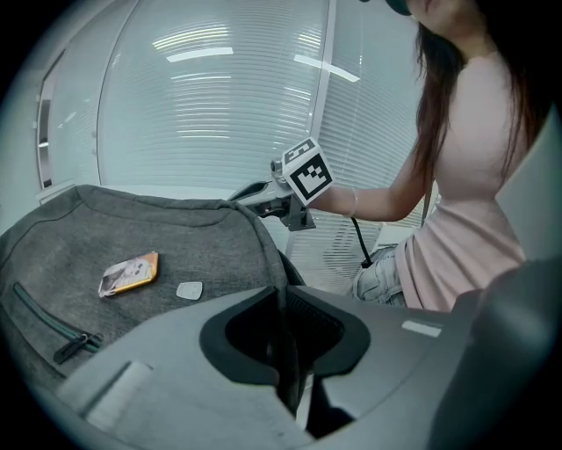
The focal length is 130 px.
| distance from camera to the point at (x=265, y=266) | 126 mm |
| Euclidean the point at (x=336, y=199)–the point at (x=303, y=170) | 117 mm |
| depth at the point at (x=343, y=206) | 257 mm |
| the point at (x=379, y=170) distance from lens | 547 mm |
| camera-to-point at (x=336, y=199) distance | 251 mm |
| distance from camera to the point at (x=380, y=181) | 576 mm |
